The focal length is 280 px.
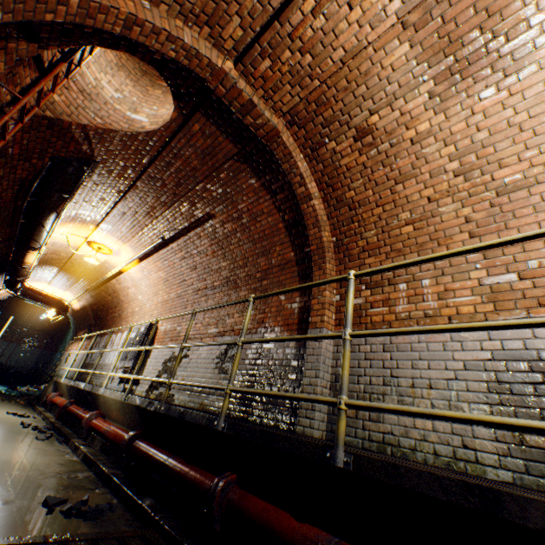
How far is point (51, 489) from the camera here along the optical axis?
9.44ft

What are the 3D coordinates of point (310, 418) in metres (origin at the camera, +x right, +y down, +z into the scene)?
(0.45, 1.72, 3.25)

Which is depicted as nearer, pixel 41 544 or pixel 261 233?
pixel 41 544

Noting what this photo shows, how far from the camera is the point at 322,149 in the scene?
13.2ft

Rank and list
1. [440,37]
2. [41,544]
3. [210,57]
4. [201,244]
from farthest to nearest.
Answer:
[201,244] > [210,57] > [440,37] > [41,544]

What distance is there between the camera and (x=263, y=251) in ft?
17.6

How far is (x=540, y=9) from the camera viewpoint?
244cm

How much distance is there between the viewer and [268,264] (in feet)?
17.4

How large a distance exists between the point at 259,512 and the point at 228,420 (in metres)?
0.74

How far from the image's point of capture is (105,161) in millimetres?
5187

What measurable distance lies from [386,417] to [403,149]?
10.3 ft

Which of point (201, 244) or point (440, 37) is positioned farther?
point (201, 244)

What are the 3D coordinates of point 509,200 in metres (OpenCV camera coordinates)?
(2.43, -0.74, 2.86)

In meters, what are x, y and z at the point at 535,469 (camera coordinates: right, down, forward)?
(1.94, 1.45, 2.05)

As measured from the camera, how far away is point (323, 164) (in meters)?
4.13

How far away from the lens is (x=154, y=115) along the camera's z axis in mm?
4763

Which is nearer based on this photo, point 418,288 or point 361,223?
point 418,288

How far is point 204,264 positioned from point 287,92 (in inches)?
169

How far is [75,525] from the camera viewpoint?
2.27 m

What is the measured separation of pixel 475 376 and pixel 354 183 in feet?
8.96

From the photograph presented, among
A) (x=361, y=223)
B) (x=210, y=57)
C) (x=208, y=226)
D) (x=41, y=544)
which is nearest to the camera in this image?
(x=41, y=544)

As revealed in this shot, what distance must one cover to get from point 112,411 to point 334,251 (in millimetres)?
4585

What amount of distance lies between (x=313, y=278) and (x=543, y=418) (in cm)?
274
